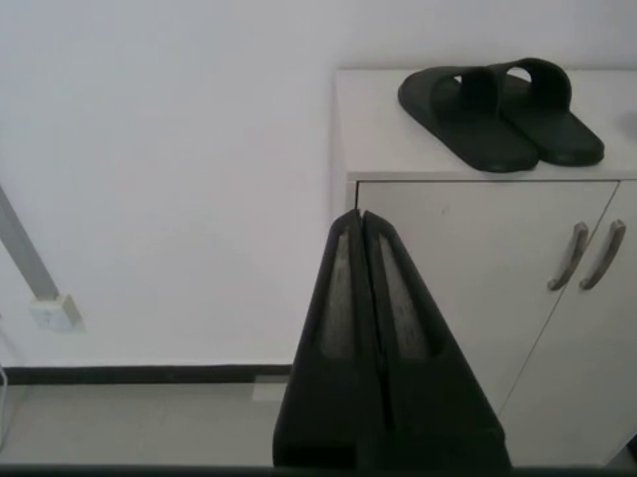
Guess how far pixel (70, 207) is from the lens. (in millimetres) 795
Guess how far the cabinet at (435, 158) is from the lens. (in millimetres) 432
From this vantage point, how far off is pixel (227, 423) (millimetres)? 1057
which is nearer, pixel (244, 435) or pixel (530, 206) pixel (530, 206)
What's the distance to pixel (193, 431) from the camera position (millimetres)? 1043
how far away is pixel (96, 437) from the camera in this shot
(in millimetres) 1028
